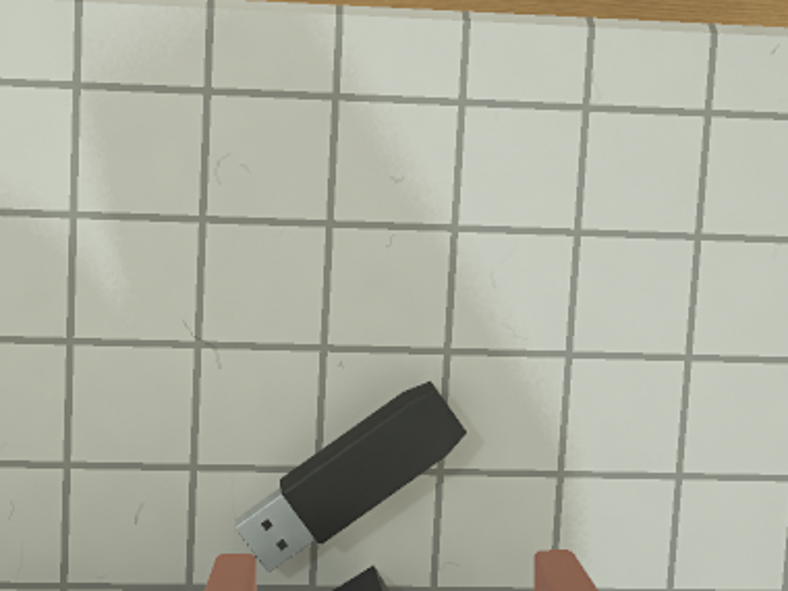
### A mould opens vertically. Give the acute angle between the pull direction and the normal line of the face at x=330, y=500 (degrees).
0

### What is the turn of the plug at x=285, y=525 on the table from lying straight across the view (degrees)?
34

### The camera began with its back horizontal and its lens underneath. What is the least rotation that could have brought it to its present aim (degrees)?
14

